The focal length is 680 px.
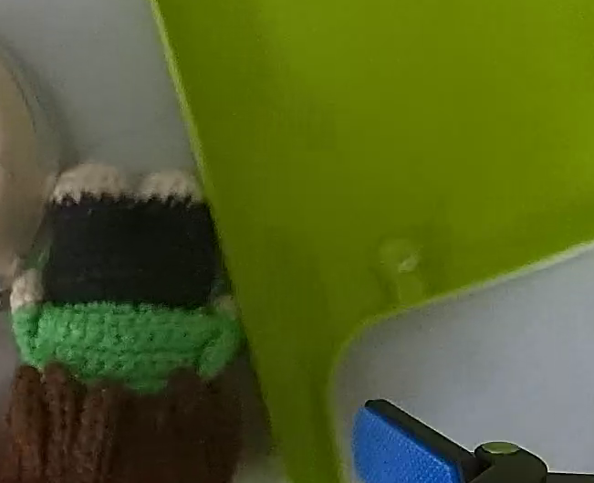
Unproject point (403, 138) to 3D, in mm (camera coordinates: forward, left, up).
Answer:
(238, -38, 35)

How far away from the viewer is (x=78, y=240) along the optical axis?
0.633ft

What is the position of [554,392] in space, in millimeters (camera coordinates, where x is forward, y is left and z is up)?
(255, -104, -57)

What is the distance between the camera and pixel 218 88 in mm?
221

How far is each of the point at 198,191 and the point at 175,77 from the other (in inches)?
1.52

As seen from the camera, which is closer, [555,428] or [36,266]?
[36,266]

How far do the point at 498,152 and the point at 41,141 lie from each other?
0.522 ft

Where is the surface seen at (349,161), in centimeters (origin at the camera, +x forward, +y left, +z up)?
(23.5, -1.9, 2.7)

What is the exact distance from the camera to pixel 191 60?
0.713ft

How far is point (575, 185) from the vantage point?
0.828 ft

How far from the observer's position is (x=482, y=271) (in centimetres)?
24.7

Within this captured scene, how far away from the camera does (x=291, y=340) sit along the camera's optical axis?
0.233 m

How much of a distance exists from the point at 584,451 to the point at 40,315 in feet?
0.715

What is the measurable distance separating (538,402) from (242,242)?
13.2 centimetres

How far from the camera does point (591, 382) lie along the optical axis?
0.846 ft

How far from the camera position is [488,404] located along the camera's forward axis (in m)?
0.249

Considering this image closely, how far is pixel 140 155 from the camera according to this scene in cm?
22.5

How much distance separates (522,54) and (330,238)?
0.103m

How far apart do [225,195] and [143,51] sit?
0.185 feet
